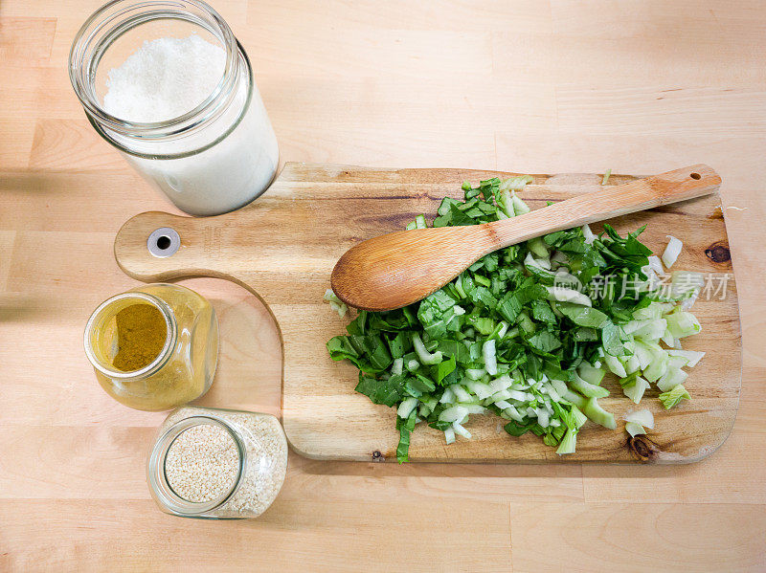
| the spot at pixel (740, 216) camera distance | 20.8 inches |
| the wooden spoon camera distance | 17.8 inches |
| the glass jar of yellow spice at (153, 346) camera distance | 16.5 inches |
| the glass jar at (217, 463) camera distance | 16.6 inches |
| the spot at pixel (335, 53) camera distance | 22.0 inches |
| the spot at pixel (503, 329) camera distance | 17.6 inches |
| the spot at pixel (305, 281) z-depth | 18.8 inches |
